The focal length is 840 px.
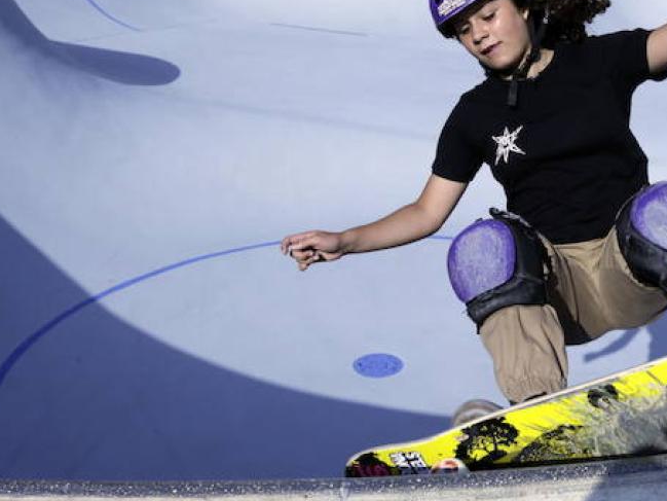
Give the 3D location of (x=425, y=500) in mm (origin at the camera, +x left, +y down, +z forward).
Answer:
(-206, 493, 1759)

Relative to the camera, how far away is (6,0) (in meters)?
8.46

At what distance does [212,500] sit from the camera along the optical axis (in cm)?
184

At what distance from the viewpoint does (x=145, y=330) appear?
5573 mm

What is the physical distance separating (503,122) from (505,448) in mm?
1176

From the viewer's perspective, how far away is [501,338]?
103 inches

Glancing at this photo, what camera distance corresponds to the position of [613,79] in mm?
2779

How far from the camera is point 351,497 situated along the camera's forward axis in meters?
1.79

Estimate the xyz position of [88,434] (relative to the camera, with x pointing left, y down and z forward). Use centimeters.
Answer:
(109, 86, 469)

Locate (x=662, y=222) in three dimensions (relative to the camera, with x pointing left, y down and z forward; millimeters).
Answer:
(-1047, -81, 2525)

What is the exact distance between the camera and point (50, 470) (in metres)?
4.43

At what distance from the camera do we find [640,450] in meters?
2.13

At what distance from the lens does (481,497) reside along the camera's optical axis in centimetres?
174
